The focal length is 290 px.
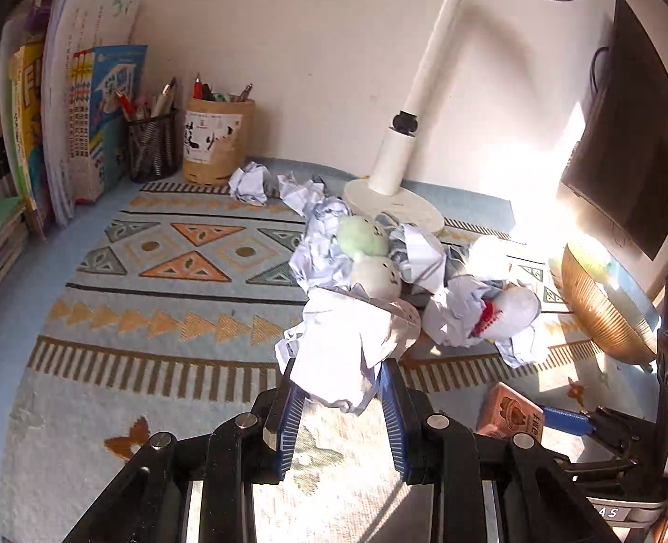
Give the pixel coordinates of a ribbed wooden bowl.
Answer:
(597, 307)

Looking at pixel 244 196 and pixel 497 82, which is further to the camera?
pixel 497 82

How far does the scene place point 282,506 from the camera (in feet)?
0.370

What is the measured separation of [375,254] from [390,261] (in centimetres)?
1.3

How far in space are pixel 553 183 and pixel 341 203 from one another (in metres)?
0.592

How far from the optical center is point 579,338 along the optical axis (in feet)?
0.979

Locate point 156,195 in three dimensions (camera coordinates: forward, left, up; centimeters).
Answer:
(31.7, 23.1, 10.4)

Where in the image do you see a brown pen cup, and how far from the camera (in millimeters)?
(216, 140), 318 millimeters

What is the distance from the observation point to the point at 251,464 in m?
0.062

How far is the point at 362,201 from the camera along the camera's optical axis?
15.10 inches

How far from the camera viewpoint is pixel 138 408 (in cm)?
13.1

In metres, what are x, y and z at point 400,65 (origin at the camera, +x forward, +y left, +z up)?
(0.360, -0.102, 0.326)

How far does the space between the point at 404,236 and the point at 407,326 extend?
0.409ft

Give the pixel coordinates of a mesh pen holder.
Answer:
(151, 143)

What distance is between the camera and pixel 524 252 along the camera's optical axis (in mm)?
461

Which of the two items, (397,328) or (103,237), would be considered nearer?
(397,328)

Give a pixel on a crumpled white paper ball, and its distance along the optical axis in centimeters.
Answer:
[338,349], 10.7 centimeters

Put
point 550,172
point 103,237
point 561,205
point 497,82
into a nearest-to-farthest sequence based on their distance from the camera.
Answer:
point 103,237
point 497,82
point 550,172
point 561,205

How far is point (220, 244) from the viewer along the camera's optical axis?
0.883ft

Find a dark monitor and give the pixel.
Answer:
(625,143)

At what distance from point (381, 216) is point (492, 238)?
14.5 cm

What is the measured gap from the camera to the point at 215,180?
1.164 ft
